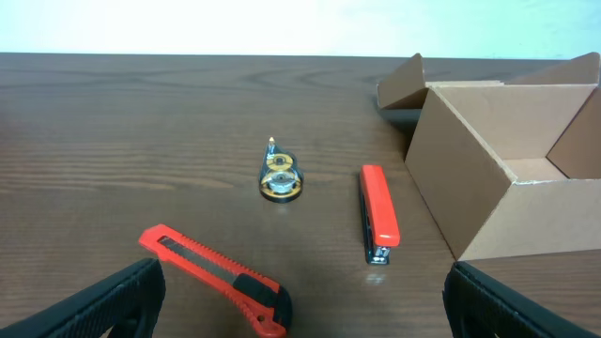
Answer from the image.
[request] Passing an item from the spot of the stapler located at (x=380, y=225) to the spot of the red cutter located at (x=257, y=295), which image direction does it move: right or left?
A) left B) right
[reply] A
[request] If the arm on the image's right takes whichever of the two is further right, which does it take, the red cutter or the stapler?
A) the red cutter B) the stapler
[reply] B
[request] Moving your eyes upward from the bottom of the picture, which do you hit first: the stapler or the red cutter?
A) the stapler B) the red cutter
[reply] B
